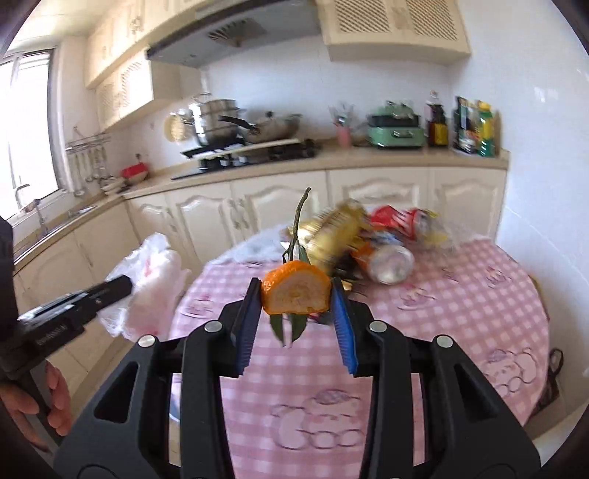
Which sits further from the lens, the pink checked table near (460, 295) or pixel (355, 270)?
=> pixel (355, 270)
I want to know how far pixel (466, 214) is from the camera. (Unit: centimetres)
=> about 77.2 centimetres
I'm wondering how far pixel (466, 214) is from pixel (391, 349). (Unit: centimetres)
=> about 99.8 centimetres
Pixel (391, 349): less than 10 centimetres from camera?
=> yes
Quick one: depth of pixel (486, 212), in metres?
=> about 0.740 metres
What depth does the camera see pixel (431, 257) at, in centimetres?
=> about 33.1 centimetres
